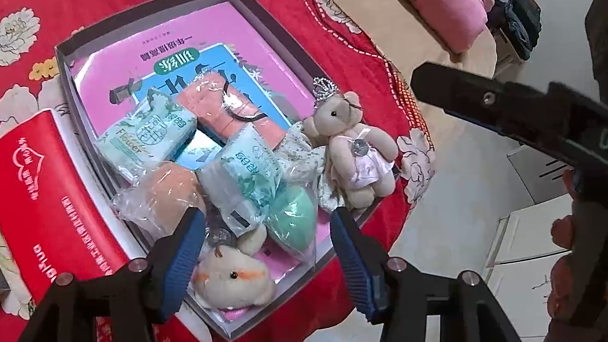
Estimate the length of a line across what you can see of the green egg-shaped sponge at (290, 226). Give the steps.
Physical span ≈ 5.2 cm
Edges: (284, 250), (303, 185)
Apparent span = sqrt((303 - 284)^2 + (250 - 185)^2) = 68 px
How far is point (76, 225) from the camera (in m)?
0.108
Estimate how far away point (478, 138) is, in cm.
124.4
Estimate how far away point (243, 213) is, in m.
0.158
